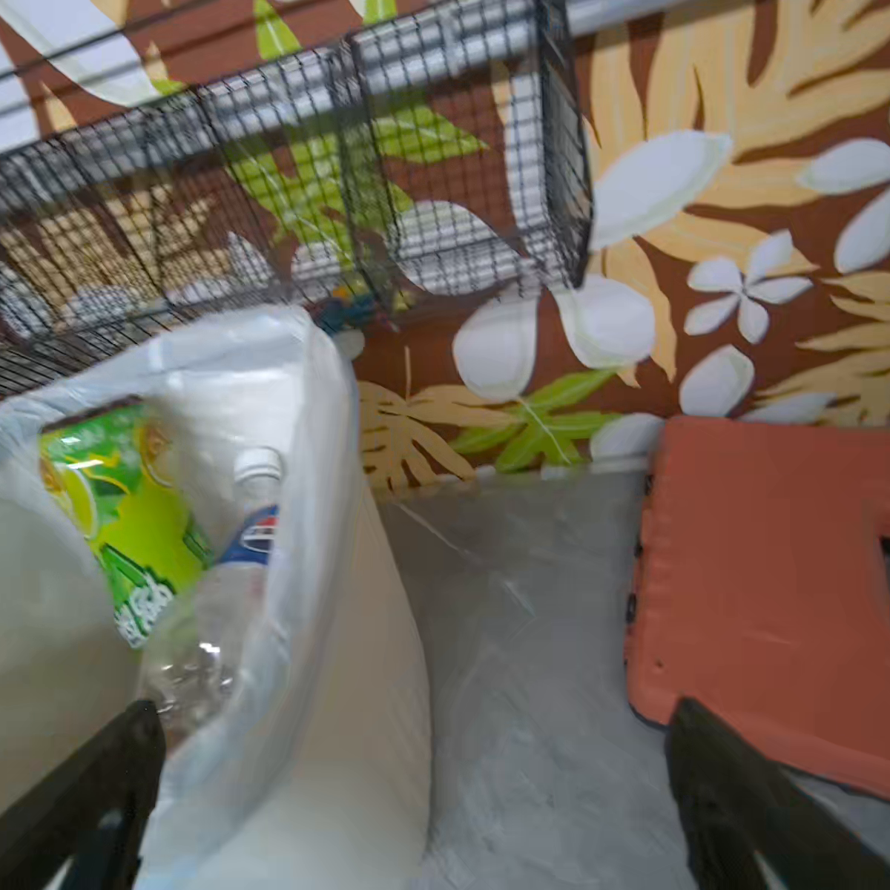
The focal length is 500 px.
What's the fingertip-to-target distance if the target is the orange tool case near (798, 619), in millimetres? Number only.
364
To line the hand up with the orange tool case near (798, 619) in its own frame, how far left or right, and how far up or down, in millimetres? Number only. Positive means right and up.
263, -163
